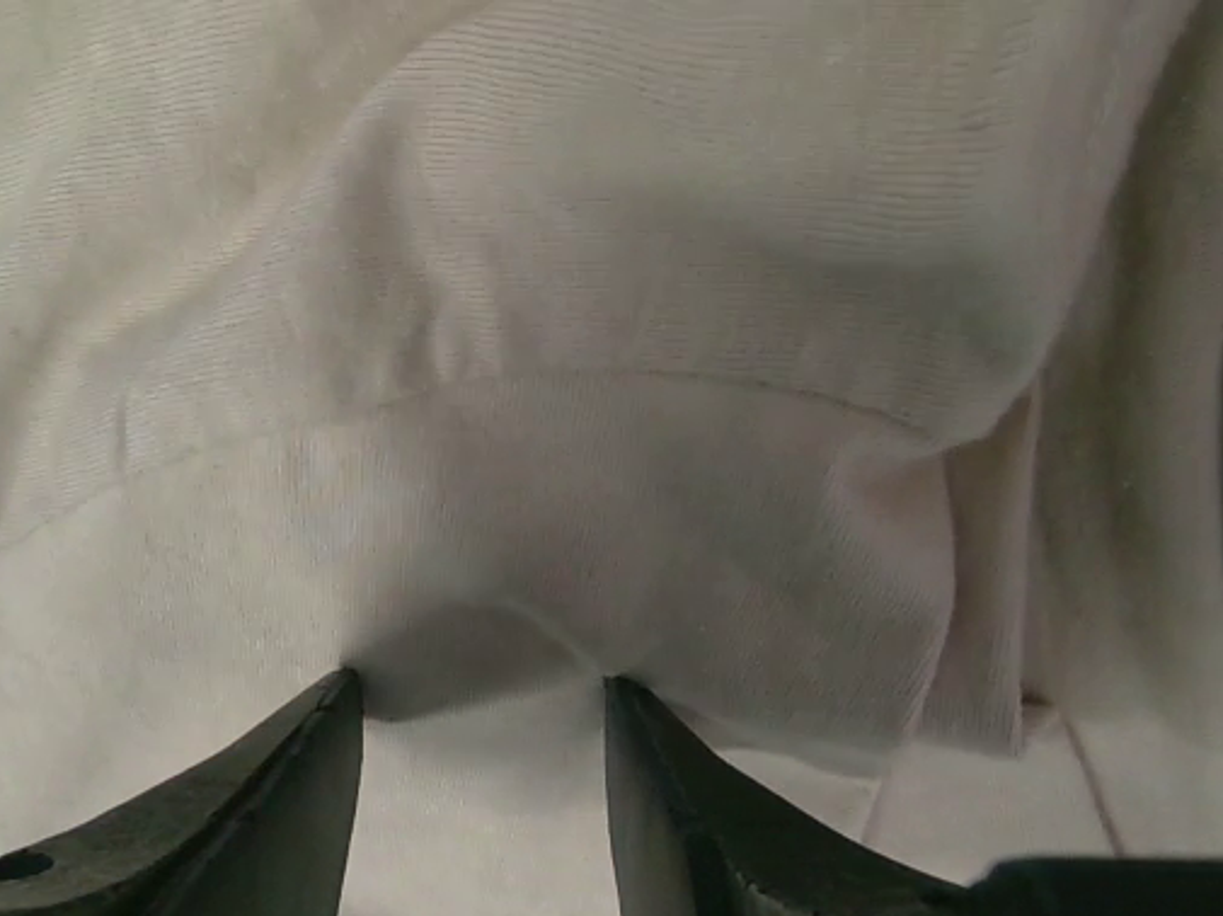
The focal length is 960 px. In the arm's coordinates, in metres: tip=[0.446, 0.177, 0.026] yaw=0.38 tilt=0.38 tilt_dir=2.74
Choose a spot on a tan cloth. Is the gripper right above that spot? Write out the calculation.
Tan cloth: pixel (519, 292)
Spot straight below the gripper: (492, 668)
Offset right in the image ≈ 0.005 m
Offset up in the image ≈ 0.061 m
Image right, in the arm's axes = (cos(yaw), sin(yaw)) = (cos(0.38), sin(0.38)) = (0.929, 0.371)
Image up, in the arm's axes = (-sin(yaw), cos(yaw)) = (-0.371, 0.929)
Move = offset right · image right + offset up · image up = 0.005 · (0.929, 0.371) + 0.061 · (-0.371, 0.929) = (-0.018, 0.059) m
New position = tip + move = (0.446, 0.177) + (-0.018, 0.059) = (0.428, 0.236) m
Length of the move = √((-0.018)² + 0.059²) = 0.062 m
Lined up (within 0.02 m)? 0.062 ≥ 0.02, so no
